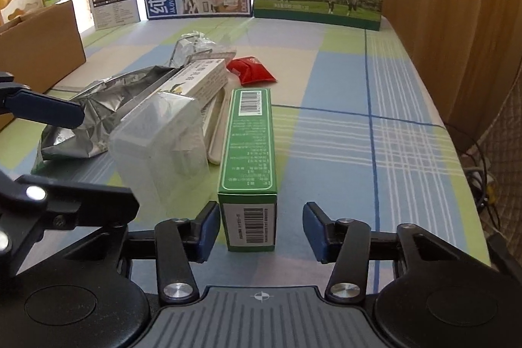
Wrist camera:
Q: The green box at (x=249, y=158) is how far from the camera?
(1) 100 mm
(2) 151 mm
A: (2)
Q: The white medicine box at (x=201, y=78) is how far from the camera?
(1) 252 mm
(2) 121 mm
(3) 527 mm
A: (1)
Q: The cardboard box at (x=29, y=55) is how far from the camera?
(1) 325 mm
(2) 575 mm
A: (1)
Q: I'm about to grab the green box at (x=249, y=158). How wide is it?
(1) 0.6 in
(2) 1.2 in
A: (2)
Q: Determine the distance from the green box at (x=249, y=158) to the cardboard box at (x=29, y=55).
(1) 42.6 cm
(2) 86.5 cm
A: (1)
